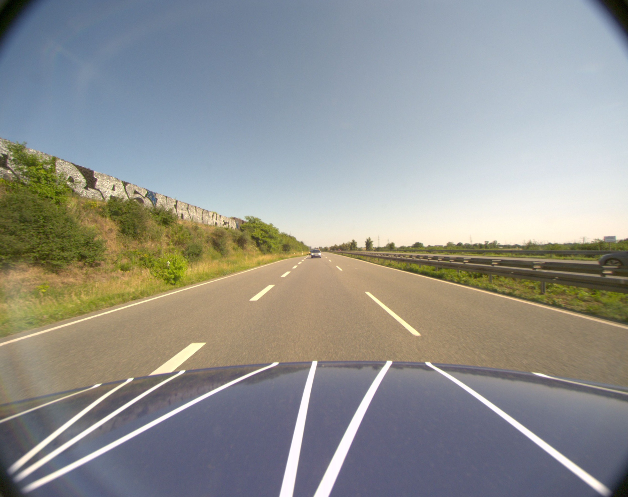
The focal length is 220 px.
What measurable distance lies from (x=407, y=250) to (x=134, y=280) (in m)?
52.1

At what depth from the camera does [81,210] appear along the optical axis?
43.1ft

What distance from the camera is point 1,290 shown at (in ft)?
23.1

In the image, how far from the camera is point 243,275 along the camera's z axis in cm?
1553

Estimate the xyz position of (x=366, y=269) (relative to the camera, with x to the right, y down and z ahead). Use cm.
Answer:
(398, 138, 1698)

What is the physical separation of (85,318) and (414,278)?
1248 cm

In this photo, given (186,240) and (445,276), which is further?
(186,240)

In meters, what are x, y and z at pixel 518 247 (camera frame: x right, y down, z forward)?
(24.85, -0.44, 26.93)

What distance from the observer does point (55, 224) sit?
8.74 m

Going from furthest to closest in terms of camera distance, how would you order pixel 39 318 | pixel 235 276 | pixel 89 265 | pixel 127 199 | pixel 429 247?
pixel 429 247 → pixel 127 199 → pixel 235 276 → pixel 89 265 → pixel 39 318

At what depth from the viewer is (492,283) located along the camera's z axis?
8.75 meters

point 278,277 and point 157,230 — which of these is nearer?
point 278,277

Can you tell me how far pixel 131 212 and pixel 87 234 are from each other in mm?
4956

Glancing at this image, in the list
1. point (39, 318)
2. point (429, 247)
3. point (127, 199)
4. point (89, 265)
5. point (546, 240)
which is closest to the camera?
point (39, 318)

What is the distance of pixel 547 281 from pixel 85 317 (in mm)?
12695

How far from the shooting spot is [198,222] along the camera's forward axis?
88.6ft

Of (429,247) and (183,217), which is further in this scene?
(429,247)

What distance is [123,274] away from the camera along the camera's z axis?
11.6m

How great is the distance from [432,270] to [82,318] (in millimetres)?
15398

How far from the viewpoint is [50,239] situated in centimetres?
862

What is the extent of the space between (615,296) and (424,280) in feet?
19.5

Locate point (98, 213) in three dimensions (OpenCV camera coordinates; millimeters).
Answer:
(-13616, -2352, 13822)

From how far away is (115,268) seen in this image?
11389 mm
